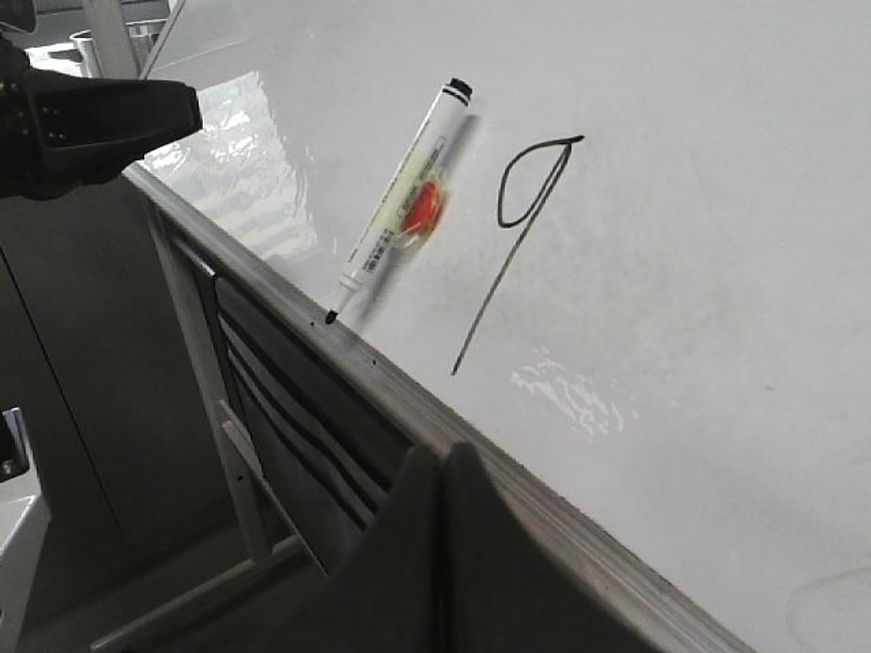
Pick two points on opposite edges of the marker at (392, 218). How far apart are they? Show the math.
Real size: about 12.3 cm
Edge pixels: (347, 304), (465, 83)
Size in pixels = sqrt((465 - 347)^2 + (304 - 83)^2) = 251 px
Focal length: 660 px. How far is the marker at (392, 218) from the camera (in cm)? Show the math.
Depth = focal length * real size / size in pixels = 660 * 12.3 / 251 = 32.3 cm
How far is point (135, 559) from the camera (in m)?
1.216
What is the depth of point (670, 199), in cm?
25.3
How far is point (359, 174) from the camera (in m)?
0.402
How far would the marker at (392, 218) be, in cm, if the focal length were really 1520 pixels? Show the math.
Depth = focal length * real size / size in pixels = 1520 * 12.3 / 251 = 74.5 cm
